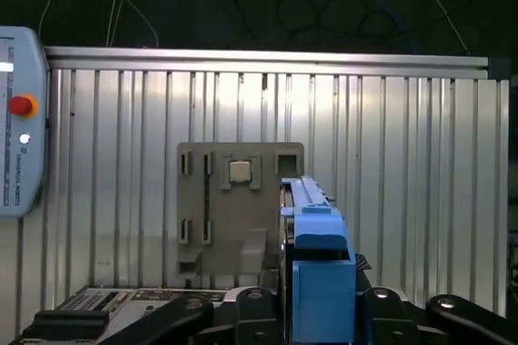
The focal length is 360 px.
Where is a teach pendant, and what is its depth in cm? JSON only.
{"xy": [16, 129], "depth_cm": 54.8}
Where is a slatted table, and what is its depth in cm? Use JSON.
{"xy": [407, 183], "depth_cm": 60.1}
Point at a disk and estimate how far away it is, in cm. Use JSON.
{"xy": [317, 248], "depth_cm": 12.1}
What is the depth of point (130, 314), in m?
0.50
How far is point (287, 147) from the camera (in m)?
0.59
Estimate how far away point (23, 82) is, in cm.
54.7
